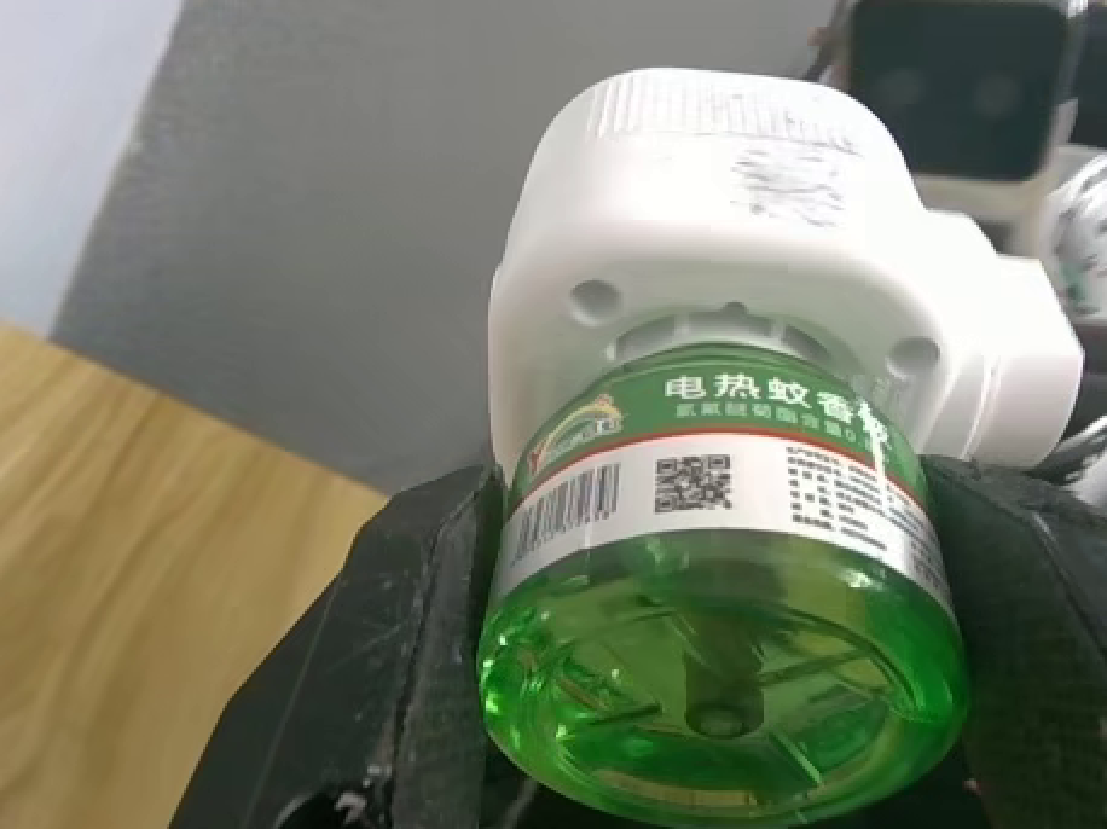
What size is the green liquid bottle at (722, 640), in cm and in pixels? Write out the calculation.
Real span: about 4.6 cm
Endpoints: (722, 346), (722, 822)
Span in the image = 822 - 346 = 476 px
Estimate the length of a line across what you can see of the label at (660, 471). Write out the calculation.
Real span: about 3.7 cm
Endpoints: (518, 468), (922, 479)
Span in the image = sqrt((922 - 518)^2 + (479 - 468)^2) = 404 px
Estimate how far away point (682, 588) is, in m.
0.07
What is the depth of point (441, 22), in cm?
61.8
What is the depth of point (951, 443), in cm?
11.7
